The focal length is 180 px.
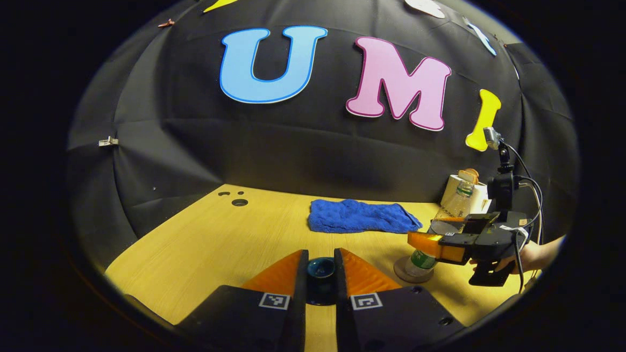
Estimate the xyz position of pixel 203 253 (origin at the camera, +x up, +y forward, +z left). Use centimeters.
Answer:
(-18.6, 26.9, 23.1)

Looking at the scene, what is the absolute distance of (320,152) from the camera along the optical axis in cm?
53.3

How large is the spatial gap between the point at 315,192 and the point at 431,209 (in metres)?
0.484

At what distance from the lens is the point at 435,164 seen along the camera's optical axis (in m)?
0.526

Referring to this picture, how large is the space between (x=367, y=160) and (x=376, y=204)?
177 mm

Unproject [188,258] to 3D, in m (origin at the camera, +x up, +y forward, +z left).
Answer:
(-0.193, 0.237, 0.255)

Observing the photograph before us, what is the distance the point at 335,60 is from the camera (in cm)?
37.6

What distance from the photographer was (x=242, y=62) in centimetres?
36.4

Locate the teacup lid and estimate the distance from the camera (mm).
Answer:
(320,269), 114 mm

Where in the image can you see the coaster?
(412, 273)

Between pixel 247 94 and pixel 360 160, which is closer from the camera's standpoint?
pixel 247 94

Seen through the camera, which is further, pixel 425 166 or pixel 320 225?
pixel 425 166

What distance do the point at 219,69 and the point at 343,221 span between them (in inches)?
25.64

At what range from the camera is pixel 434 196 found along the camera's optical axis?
604 millimetres

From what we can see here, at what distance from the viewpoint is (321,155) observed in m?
0.537

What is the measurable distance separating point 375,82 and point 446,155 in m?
0.408

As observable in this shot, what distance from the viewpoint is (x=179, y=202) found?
0.553m

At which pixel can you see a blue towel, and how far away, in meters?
(361, 217), 0.474 meters

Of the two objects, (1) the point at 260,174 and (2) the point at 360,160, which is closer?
(2) the point at 360,160

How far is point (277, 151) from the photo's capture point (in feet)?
1.759
